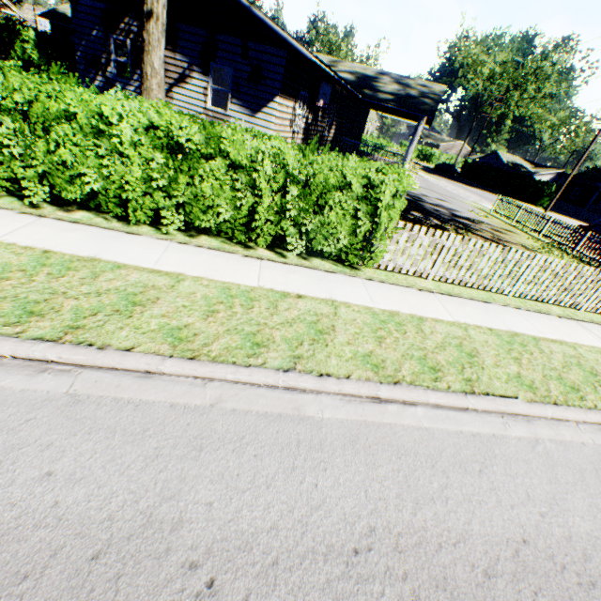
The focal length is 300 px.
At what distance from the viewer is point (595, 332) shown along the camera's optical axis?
7.43m

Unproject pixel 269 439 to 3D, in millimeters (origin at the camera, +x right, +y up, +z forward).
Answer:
(-313, -1420, 3080)

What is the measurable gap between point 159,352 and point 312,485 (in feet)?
7.24

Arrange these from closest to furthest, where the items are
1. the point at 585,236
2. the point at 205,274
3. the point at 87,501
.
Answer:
the point at 87,501, the point at 205,274, the point at 585,236

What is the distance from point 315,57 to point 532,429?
39.6 feet

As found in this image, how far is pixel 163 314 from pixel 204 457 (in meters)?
2.07

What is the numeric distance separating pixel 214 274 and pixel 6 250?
295 cm

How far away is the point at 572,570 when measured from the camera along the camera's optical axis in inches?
107

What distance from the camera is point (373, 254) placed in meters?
6.79

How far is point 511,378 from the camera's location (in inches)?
191

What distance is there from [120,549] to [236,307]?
9.89 feet

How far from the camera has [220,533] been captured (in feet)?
7.61

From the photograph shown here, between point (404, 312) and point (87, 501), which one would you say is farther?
point (404, 312)

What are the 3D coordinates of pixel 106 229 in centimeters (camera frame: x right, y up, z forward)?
(-366, 134, 568)

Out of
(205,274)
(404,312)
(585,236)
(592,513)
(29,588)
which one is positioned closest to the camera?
(29,588)

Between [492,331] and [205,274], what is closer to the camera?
[205,274]

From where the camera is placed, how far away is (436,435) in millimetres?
3656

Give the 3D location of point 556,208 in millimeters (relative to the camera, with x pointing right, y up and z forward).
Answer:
(40156, 14368, 47156)

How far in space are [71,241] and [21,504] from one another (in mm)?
4181

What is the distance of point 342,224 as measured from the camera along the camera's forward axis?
6.48m

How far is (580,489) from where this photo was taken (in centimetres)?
351

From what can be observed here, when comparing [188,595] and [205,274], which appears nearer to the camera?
[188,595]

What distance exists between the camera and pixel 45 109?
5.07 meters
